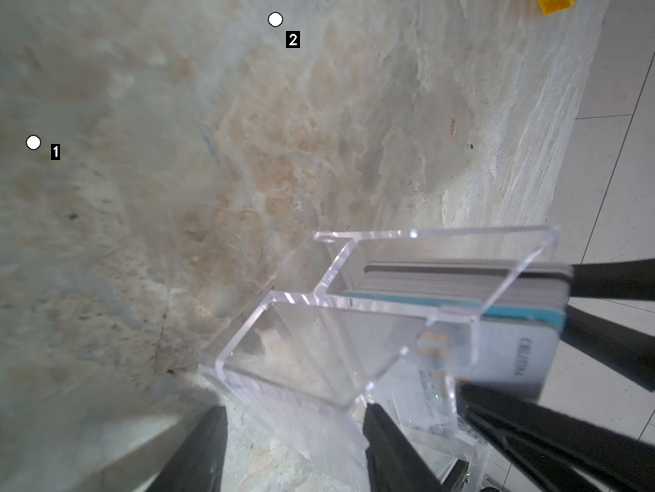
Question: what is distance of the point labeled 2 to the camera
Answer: Approximately 7.9 cm

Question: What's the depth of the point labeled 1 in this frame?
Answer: Approximately 4.7 cm

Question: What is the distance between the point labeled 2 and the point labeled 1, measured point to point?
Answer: Approximately 6.6 cm

